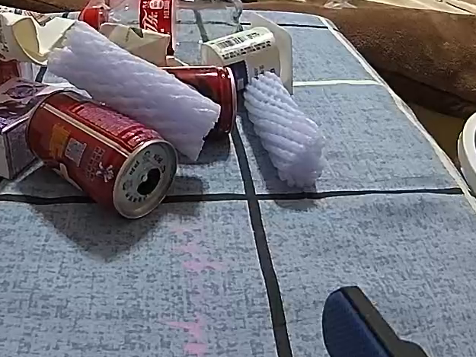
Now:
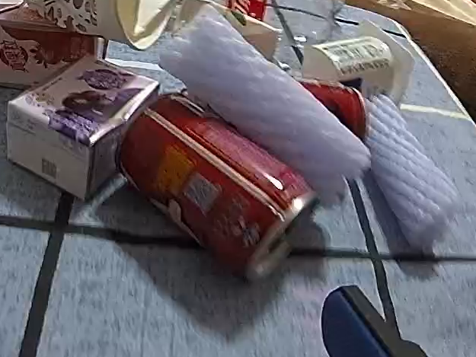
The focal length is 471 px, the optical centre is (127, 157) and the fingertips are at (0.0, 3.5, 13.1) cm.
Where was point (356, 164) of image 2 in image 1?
[203, 117]
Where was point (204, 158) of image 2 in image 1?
[75, 127]
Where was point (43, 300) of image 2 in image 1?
out of view
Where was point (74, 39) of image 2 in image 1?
[3, 67]
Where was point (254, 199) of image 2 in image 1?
[108, 147]
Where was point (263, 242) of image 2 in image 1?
[117, 178]
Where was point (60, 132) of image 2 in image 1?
out of view
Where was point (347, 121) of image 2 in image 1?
[210, 89]
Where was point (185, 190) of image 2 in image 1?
[65, 153]
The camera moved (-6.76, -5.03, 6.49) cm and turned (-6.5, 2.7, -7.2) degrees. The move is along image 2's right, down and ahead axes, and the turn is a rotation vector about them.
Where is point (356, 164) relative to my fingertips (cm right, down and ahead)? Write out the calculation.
Match in image 1: (203, 117)
Lens distortion: too large to triangulate
Depth by eye ≈ 19.8 cm
Right of the camera ≈ 10.5 cm
Down from the camera ≈ 0.4 cm
Offset = (right, down, depth) - fingertips = (10.5, 0.4, 19.8) - (0.0, 3.5, 13.1) = (10.5, -3.1, 6.7) cm
Between the fingers? no
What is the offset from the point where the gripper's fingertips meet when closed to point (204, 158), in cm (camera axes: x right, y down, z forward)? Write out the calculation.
Match in image 1: (75, 127)
Lens distortion: small
With the camera's turn undone = (75, 127) rotated by (6.5, -2.7, 7.2) degrees = (59, 65)
Parallax in x = 59 - 204 = -145 px
Pixels from centre = 59 - 127 = -68 px
Depth = (focal length * move right - pixels from centre * move ahead) / parallax = (471 * (-6.76) - (-68) * 6.49) / (-145) = (-3183.96 - (-441.32)) / (-145) = -2742.64 / (-145) = 18.9 cm
Right of the camera = (x - centre x) * depth / focal length = (204 - 127) * 18.9 / 471 = 3.1 cm
Down from the camera = (y - centre y) * depth / focal length = (158 - 157) * 18.9 / 471 = 0.0 cm
Offset = (right, down, depth) - fingertips = (3.1, 0.0, 18.9) - (0.0, 3.5, 13.1) = (3.1, -3.5, 5.8) cm
Between the fingers? no
